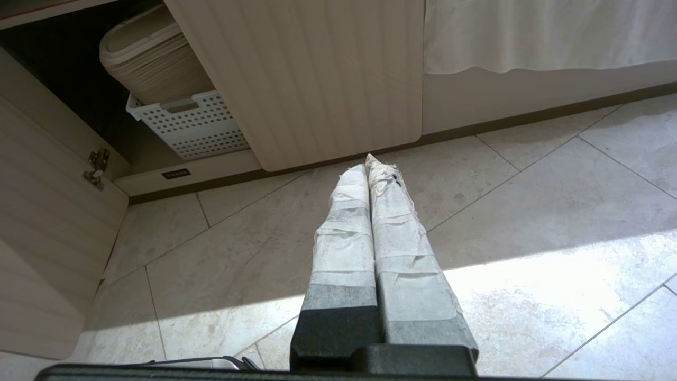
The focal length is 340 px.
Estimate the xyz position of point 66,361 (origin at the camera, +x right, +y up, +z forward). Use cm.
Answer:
(-61.9, -38.1, 75.7)

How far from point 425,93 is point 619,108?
53.5cm

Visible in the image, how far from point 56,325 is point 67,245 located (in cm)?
16.6

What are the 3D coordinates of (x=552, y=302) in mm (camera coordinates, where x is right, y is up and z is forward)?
(403, -209, 639)

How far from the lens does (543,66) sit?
701mm

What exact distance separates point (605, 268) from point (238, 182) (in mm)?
875

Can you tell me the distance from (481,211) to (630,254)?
0.286m

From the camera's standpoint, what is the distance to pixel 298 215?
0.860 m

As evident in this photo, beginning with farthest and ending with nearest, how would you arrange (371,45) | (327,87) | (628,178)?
1. (628,178)
2. (327,87)
3. (371,45)

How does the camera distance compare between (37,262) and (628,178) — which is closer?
(37,262)

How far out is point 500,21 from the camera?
61.6 centimetres

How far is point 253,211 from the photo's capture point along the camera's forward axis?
2.935 ft

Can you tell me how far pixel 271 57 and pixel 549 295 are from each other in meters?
0.694

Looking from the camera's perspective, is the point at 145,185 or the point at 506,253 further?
the point at 145,185

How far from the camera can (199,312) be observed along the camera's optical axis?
76.4cm

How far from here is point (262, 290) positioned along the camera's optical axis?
0.763m

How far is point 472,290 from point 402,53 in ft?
1.589

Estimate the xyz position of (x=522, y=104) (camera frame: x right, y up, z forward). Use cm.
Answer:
(43.8, 21.2, 81.3)

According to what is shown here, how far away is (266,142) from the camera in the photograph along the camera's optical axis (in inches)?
31.75

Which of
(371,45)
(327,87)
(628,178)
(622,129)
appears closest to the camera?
(371,45)

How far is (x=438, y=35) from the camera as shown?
63.3 cm

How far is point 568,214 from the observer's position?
2.383 ft

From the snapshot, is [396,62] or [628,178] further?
[628,178]
